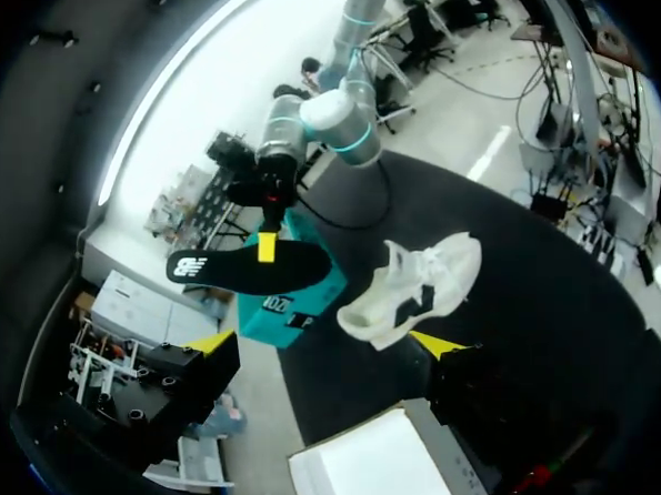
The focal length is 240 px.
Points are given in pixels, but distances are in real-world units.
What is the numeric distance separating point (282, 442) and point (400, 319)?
1739mm

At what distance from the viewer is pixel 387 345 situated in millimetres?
429

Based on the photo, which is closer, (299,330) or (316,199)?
(299,330)

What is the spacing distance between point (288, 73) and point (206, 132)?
134.7 centimetres

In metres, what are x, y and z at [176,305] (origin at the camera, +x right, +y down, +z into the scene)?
(-2.209, 0.841, 2.767)

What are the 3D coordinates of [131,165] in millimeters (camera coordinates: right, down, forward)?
(-2830, -1174, 2296)

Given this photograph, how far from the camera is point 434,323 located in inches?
15.06

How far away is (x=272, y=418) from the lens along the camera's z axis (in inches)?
59.78

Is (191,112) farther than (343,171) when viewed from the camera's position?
Yes

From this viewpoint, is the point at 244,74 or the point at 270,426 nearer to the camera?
the point at 270,426

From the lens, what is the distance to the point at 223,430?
1.559 meters

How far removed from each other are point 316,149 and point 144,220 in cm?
285.4

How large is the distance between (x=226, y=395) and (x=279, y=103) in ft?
8.554

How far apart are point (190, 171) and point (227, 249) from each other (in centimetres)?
145.4

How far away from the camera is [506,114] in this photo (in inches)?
47.78

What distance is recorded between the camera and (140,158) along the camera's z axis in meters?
2.301

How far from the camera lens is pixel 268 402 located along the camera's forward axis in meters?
1.655

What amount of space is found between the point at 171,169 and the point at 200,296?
6.466ft

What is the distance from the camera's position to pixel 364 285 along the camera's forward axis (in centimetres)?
55.4

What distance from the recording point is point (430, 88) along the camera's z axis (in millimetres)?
2089

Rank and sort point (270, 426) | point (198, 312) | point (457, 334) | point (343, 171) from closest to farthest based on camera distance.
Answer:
point (457, 334)
point (343, 171)
point (270, 426)
point (198, 312)

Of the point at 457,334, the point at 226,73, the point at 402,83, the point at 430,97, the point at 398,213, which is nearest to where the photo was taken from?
the point at 457,334

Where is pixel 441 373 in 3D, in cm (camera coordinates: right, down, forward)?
(4.2, 4.7, 7.2)
